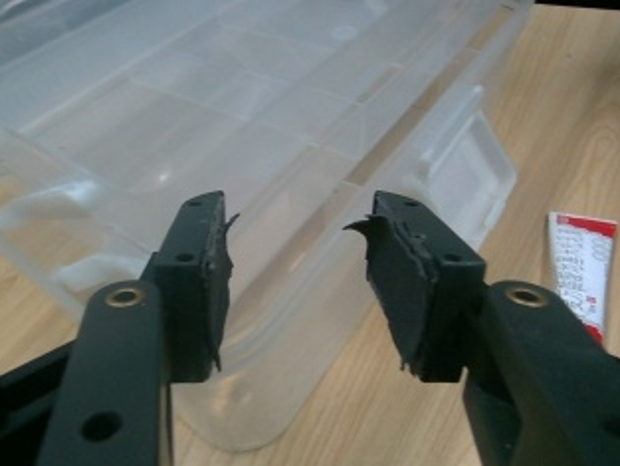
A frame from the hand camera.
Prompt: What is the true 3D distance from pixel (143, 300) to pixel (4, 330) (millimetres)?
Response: Approx. 238 mm

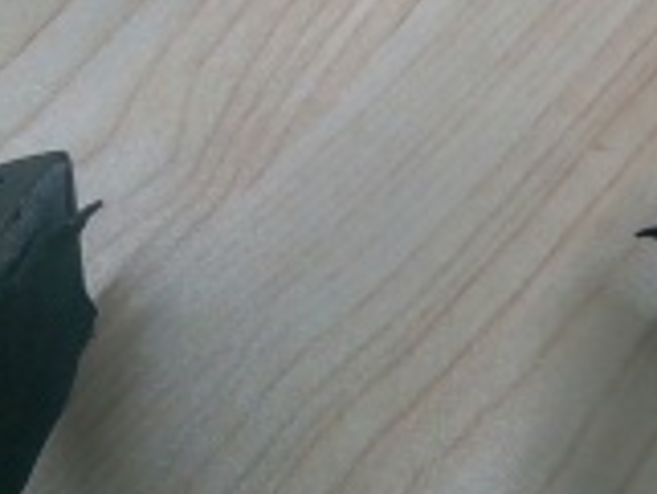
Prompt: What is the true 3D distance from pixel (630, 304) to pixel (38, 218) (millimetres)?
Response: Approx. 69 mm

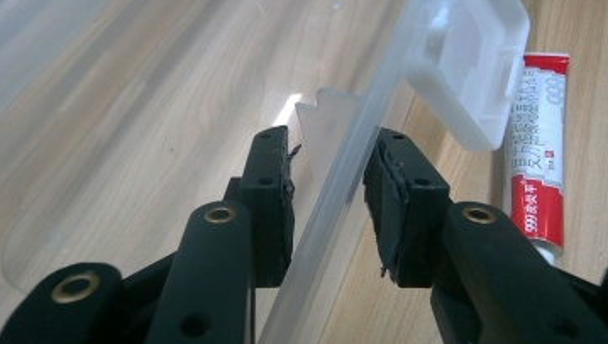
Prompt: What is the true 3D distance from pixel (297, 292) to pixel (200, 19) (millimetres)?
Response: Approx. 234 mm

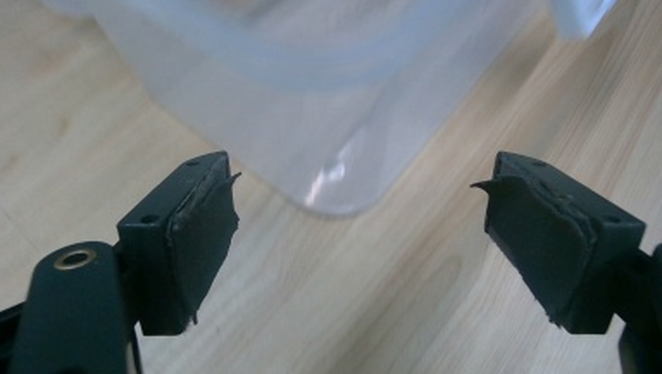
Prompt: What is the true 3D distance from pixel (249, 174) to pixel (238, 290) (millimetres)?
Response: Approx. 60 mm

